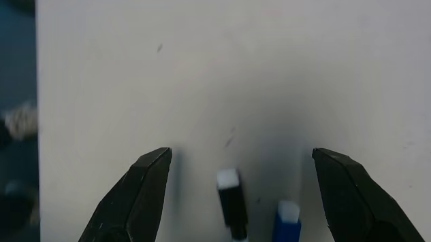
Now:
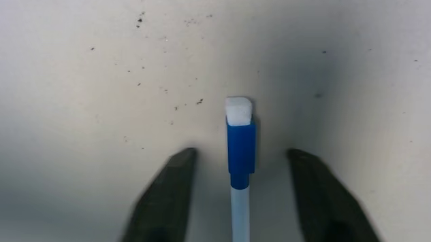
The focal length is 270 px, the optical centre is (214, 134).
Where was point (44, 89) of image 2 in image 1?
hidden
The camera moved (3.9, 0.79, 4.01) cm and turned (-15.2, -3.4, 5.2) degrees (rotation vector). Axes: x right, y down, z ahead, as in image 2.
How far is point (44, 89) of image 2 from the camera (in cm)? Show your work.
In image 1: hidden, so can't triangulate
Depth ≈ 11.0 cm
